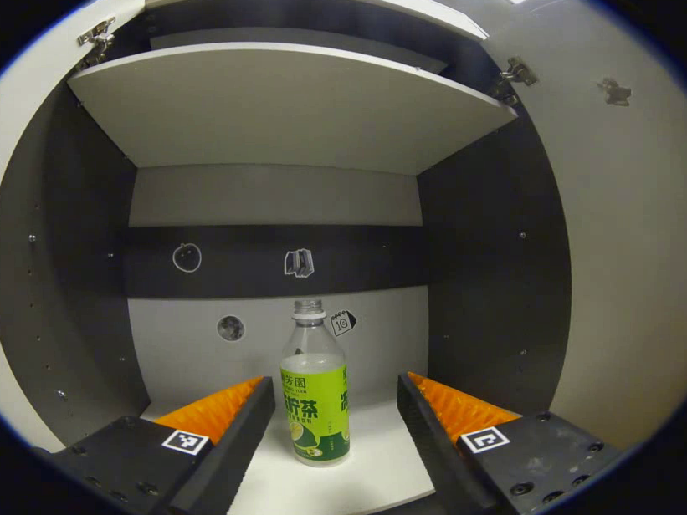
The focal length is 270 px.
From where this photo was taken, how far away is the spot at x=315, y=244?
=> The spot at x=315, y=244 sits 40.0 cm from the camera.
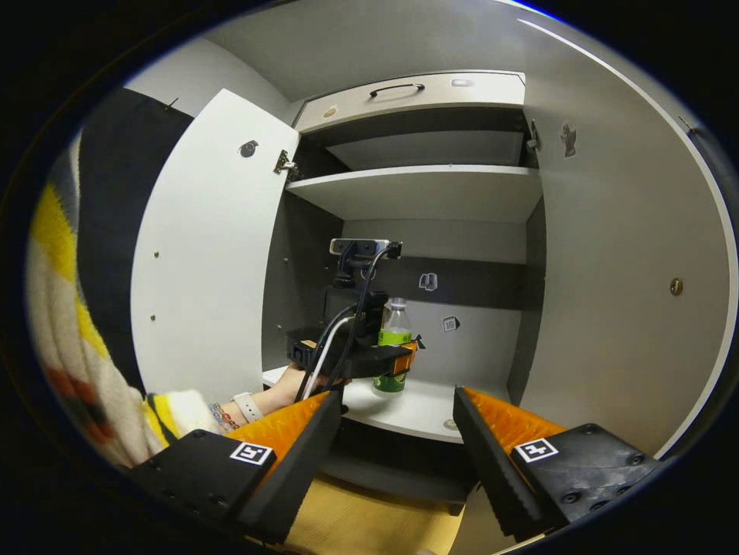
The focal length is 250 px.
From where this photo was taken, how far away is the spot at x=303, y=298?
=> The spot at x=303, y=298 sits 55.0 cm from the camera.
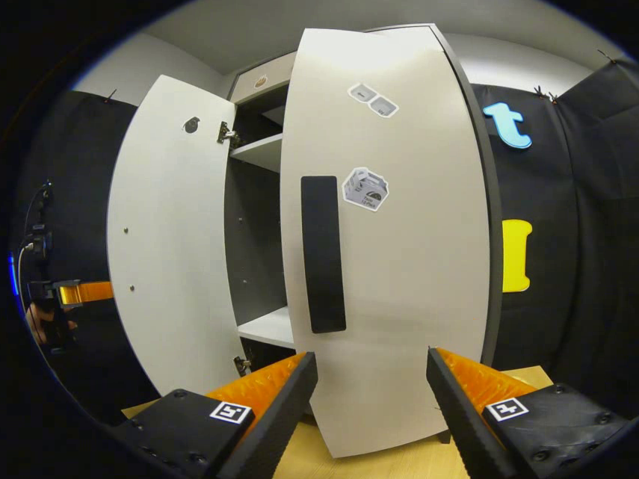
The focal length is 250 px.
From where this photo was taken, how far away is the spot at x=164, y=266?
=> The spot at x=164, y=266 sits 35.0 cm from the camera.
